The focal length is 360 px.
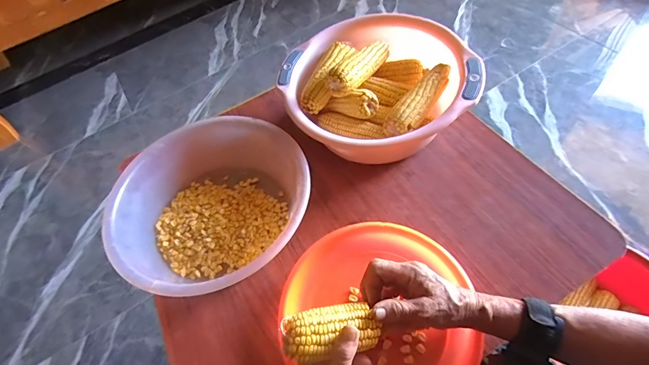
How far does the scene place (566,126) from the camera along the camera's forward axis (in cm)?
129.3

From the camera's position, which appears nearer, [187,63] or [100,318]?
[100,318]

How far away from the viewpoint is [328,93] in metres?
0.573

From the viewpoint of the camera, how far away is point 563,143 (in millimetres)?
1259

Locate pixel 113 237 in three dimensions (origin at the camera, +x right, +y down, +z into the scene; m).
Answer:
(-0.283, 0.074, 0.477)

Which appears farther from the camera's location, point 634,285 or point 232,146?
point 634,285

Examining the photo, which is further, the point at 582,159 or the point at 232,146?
the point at 582,159

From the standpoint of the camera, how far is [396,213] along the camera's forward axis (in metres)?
0.537

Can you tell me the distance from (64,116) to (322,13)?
127.2cm

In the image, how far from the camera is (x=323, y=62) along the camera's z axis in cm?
60.1

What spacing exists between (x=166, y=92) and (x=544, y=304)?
61.89 inches

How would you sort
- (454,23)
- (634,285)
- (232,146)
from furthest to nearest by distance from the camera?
(454,23) > (634,285) > (232,146)

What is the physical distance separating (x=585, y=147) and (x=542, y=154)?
167 mm

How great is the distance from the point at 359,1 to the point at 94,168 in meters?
1.567

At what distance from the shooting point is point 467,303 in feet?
1.231

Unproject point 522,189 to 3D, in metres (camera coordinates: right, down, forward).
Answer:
(0.295, 0.010, 0.532)

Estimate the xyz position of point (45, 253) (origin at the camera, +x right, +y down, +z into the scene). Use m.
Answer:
(-0.870, 0.221, 1.111)

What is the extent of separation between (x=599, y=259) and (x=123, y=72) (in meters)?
1.850

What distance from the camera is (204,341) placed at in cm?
46.9

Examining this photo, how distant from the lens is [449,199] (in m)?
0.539

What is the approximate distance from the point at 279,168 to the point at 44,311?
936 mm

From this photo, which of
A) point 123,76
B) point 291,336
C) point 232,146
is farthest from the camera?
point 123,76

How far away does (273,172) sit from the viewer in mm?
607
